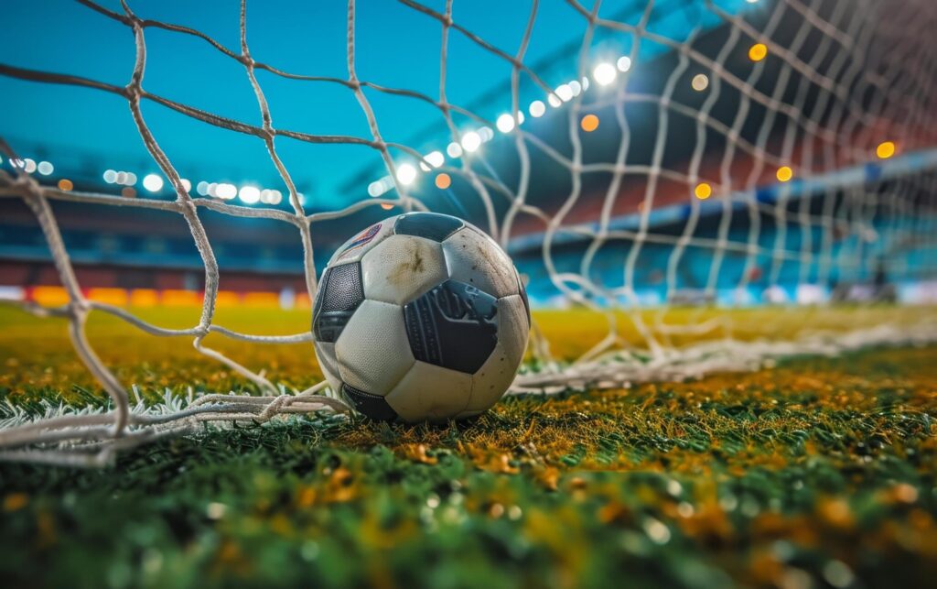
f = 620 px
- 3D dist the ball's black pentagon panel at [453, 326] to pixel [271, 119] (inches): 14
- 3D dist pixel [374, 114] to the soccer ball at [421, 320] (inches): 14
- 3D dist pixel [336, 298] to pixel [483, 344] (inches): 6
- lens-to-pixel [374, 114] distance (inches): 33
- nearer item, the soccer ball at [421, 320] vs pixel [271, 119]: soccer ball at [421, 320]
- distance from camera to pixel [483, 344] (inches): 24
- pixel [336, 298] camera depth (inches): 25
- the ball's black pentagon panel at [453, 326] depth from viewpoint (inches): 24
